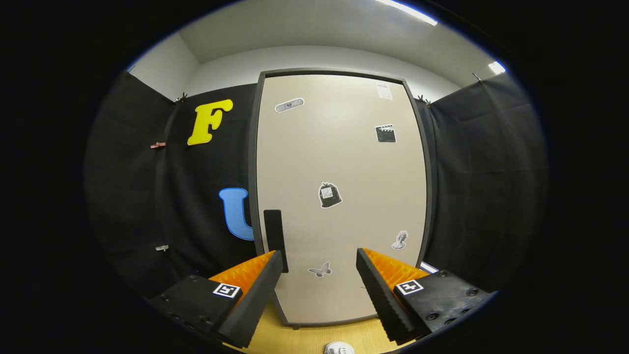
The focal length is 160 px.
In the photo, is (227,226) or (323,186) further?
(227,226)

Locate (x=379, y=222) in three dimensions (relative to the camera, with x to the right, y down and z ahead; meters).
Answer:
(0.115, 0.086, 0.283)

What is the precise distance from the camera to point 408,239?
0.935ft

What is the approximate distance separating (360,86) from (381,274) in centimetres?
38.1

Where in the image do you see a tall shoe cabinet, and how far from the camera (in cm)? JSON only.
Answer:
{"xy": [344, 162], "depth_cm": 28.3}

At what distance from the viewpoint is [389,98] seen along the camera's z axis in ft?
0.949

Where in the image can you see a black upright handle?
(274, 235)

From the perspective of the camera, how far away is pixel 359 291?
28.5 centimetres

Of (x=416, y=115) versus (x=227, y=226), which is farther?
(x=227, y=226)

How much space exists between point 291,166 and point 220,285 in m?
0.242

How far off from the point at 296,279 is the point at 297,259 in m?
0.060

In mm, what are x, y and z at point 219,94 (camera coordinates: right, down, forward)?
(-582, -597, 666)

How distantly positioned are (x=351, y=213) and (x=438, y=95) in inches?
61.66

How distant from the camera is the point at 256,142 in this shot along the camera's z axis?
0.284 m

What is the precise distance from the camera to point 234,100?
681mm

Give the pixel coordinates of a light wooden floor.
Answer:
(295, 339)

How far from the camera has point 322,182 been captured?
281mm

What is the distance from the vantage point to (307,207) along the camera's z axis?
11.02 inches

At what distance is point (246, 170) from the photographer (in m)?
0.703
